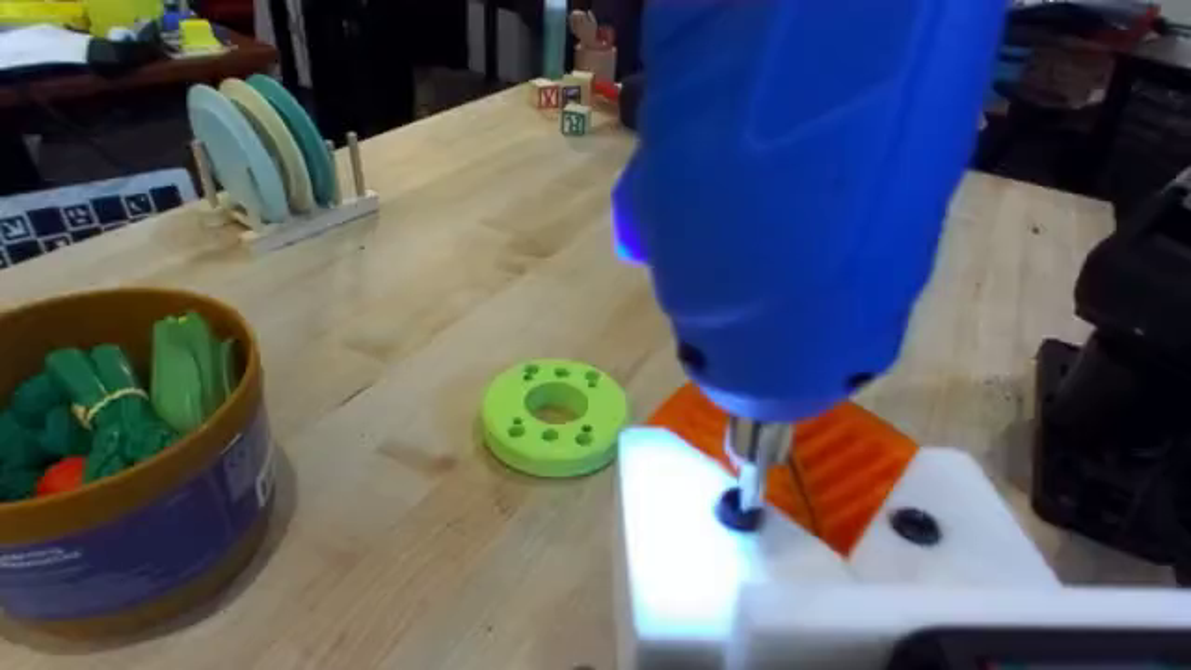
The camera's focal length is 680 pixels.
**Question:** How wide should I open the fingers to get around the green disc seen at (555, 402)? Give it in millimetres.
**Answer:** 84 mm wide.

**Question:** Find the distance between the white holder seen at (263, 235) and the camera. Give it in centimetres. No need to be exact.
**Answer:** I'd estimate 55 cm.

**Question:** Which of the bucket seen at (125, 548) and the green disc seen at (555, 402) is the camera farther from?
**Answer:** The farther one is the green disc.

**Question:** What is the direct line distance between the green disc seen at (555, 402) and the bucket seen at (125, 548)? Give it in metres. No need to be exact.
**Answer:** Estimated: 0.23 m.

